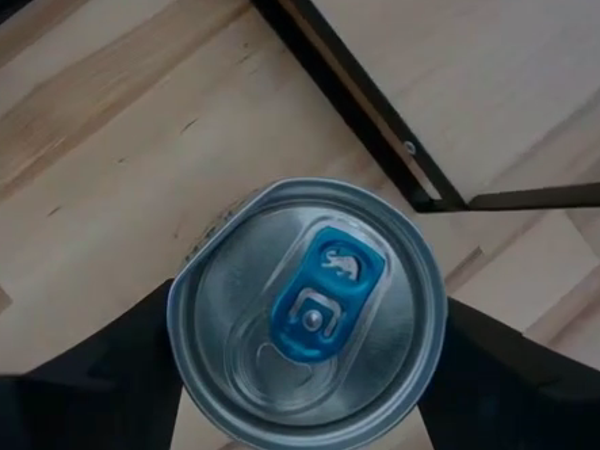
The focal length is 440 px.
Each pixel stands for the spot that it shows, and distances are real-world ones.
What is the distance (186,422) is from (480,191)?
176 mm

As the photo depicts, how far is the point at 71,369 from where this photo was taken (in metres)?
0.059

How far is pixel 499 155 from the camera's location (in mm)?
194

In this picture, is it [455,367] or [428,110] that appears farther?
[428,110]

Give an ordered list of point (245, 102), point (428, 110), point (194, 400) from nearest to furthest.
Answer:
point (194, 400) < point (428, 110) < point (245, 102)

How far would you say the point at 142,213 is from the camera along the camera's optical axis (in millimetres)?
209

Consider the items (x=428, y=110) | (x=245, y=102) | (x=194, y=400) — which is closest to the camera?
(x=194, y=400)

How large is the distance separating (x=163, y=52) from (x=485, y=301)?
0.212 meters

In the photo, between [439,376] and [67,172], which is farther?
[67,172]

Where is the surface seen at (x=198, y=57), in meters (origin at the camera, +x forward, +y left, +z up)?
(0.214, 0.051, 0.083)

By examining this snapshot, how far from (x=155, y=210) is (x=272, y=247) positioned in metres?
0.145

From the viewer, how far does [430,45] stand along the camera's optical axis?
18.8 cm

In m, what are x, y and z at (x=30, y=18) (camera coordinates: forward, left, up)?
(0.198, 0.128, 0.099)

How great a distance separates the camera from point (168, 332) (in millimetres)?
78

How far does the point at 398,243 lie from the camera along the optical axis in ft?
0.276

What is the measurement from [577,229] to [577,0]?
118 mm

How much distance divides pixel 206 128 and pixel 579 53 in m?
0.171

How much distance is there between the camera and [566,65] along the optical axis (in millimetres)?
201

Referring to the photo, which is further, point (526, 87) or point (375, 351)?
point (526, 87)

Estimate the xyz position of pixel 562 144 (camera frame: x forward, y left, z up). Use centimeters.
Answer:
(25.3, -14.4, 4.4)

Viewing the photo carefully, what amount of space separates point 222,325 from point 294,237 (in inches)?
0.83

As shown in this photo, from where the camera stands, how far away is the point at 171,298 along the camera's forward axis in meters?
0.079

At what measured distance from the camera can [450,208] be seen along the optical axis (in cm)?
20.6
